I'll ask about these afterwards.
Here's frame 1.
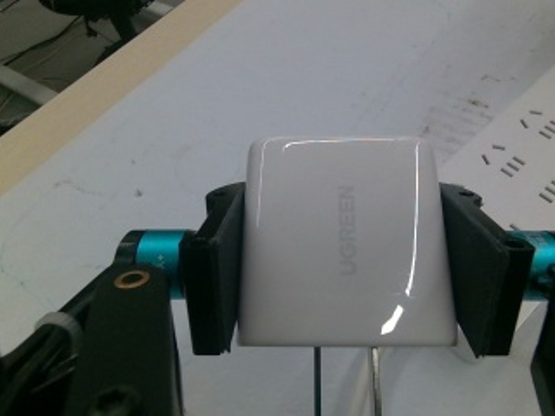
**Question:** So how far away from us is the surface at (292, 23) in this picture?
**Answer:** Maybe 37.0 cm.

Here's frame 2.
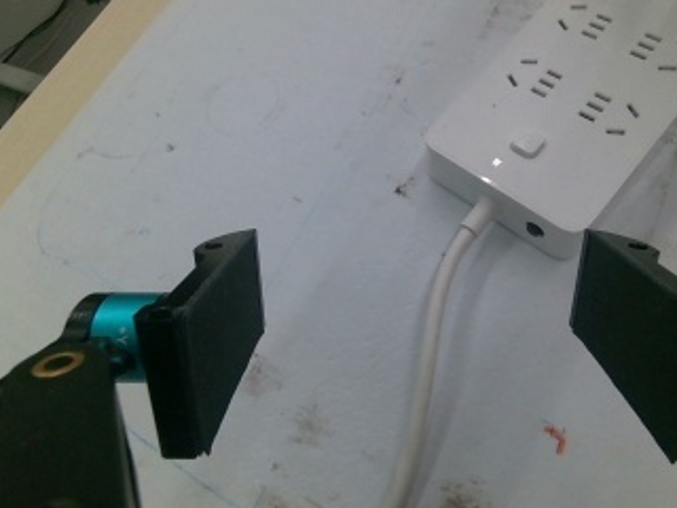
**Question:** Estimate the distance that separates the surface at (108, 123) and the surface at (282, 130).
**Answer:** Around 13.1 cm.

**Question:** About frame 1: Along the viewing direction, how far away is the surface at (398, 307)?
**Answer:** Estimated at 8.3 cm.

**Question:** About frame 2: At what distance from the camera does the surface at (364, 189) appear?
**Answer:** The camera is 25.0 cm from the surface at (364, 189).

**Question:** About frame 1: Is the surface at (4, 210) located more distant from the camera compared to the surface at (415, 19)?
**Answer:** nope

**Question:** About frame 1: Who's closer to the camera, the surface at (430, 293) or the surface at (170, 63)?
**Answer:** The surface at (430, 293) sits closer.

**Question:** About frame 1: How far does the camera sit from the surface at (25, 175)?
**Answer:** It's roughly 32.3 cm from the lens.

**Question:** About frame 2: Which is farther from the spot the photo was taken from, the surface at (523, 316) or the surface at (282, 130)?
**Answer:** The more distant is the surface at (282, 130).

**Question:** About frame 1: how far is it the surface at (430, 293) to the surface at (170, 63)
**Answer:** Straight line: 34.5 cm.

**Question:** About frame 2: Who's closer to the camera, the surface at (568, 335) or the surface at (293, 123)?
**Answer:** It looks like the surface at (568, 335) is nearer.

